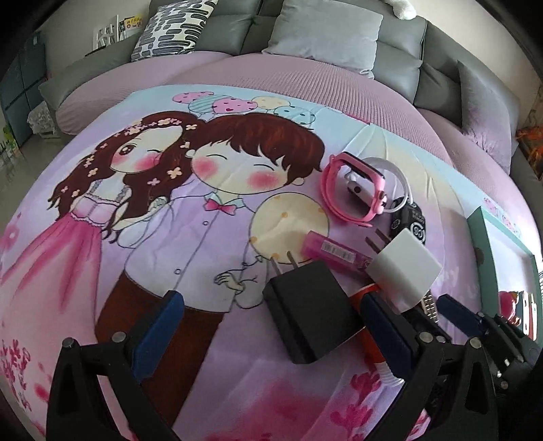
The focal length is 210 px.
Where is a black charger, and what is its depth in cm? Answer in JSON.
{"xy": [314, 314], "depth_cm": 10.1}
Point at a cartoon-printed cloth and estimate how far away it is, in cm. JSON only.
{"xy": [189, 186], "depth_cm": 16.6}
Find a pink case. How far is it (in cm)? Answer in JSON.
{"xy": [340, 257], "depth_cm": 14.1}
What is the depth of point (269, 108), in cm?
25.2
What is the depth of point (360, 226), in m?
0.152
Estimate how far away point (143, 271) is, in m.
0.123
